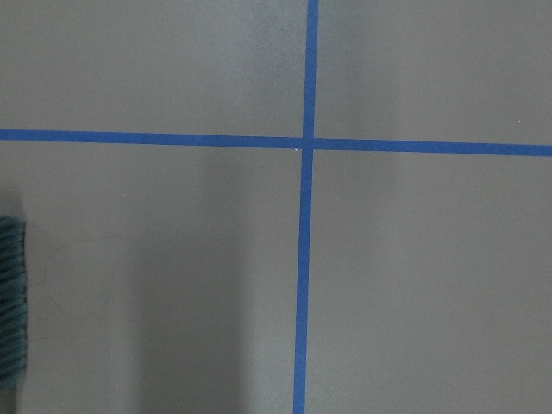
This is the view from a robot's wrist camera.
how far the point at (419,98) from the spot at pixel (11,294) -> ~39.3 cm.
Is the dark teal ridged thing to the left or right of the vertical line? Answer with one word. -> Left
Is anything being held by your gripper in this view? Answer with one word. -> No
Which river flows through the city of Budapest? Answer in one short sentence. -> The Danube flows through Budapest.
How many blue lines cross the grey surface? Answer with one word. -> Two
